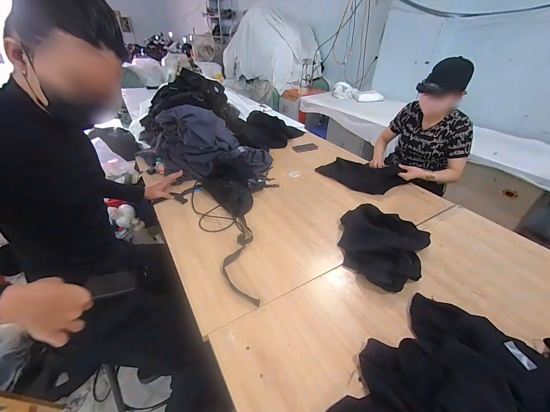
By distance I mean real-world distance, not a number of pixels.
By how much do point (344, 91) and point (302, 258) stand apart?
7.457 feet

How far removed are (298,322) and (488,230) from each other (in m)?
0.851

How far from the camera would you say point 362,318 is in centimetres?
65.4

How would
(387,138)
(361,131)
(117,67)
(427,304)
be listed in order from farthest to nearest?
(361,131) > (387,138) > (427,304) > (117,67)

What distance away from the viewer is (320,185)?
1187 mm

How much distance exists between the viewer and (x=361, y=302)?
27.25 inches

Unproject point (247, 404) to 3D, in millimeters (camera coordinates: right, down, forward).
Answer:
(-54, 400, 492)

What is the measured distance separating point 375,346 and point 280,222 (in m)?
0.524

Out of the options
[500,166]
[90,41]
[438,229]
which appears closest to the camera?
[90,41]

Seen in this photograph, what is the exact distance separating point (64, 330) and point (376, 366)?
2.090 feet

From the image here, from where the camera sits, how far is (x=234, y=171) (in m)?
1.101

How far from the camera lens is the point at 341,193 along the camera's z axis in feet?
3.663

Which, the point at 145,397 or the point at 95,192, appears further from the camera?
the point at 145,397

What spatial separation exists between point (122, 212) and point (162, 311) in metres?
0.525

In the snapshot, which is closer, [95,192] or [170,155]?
[95,192]

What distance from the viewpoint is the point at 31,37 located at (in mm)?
446

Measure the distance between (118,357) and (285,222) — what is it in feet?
3.036

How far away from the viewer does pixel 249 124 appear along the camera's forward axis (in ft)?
5.185

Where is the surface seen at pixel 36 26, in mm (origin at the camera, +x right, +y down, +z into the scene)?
(-439, -330, 450)

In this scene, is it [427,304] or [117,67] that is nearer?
[117,67]

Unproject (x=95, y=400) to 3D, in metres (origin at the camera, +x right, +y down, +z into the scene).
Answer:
(-0.800, 0.870, 1.093)

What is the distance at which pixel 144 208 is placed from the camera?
4.248 feet

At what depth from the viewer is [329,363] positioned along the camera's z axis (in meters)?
0.561
